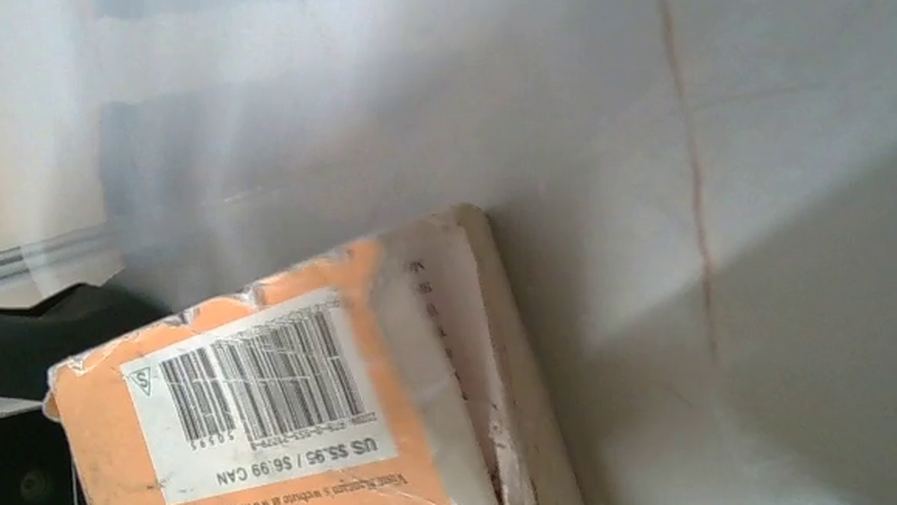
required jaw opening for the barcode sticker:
3 centimeters
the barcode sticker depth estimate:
11 centimeters
